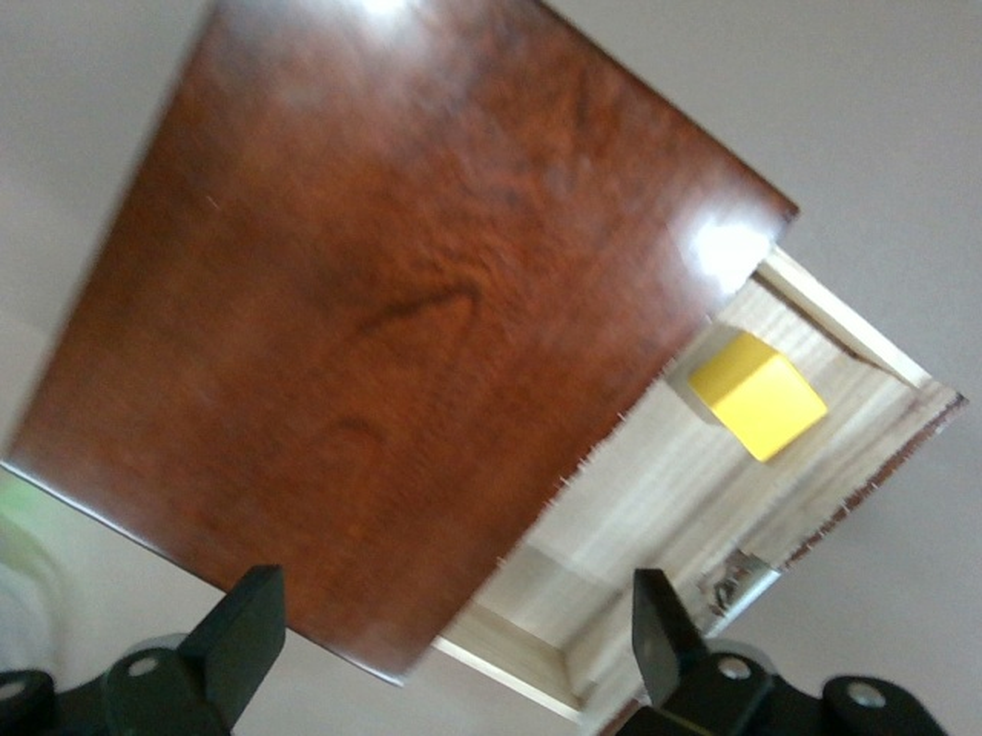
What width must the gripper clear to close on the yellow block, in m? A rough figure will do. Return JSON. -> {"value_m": 0.07}
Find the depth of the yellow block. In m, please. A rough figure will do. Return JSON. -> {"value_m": 0.33}
